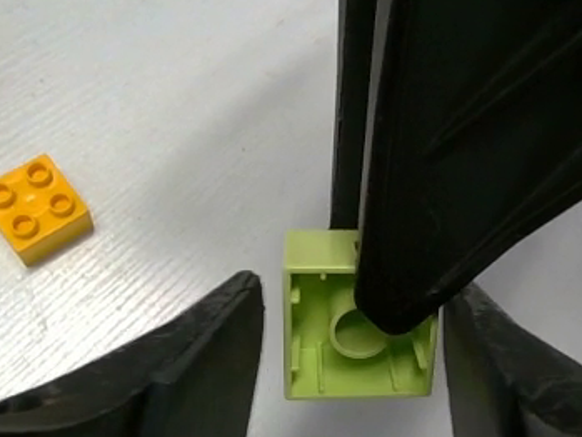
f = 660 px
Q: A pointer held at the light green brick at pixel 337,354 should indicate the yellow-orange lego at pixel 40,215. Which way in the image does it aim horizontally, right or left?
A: left
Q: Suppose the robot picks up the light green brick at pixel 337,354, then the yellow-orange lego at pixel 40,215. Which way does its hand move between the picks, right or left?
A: left
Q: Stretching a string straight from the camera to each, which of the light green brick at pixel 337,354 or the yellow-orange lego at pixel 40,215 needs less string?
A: the light green brick
